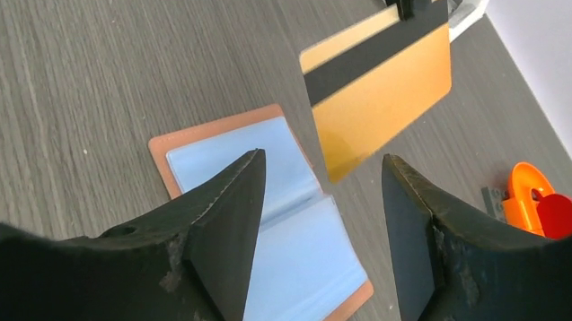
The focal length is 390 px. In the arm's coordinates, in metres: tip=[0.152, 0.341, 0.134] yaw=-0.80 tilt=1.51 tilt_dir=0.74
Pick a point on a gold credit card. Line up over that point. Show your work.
Gold credit card: at (379, 93)
Going straight down, the gripper lands at: (319, 160)
Error right in the image ≈ 0.011 m
Error up in the image ≈ 0.021 m
Image right, in the arm's axes = (cos(yaw), sin(yaw)) = (cos(-0.80), sin(-0.80)) = (0.697, -0.717)
Image up, in the arm's axes = (-sin(yaw), cos(yaw)) = (0.717, 0.697)
Move = error right × image right + error up × image up = 0.011 × (0.697, -0.717) + 0.021 × (0.717, 0.697) = (0.023, 0.007) m
Goal = tip + move = (0.152, 0.341) + (0.023, 0.007) = (0.175, 0.348) m
Distance to move = √(0.023² + 0.007²) = 0.024 m
Lined up to begin with (within 0.02 m)? 0.024 ≥ 0.02, so no
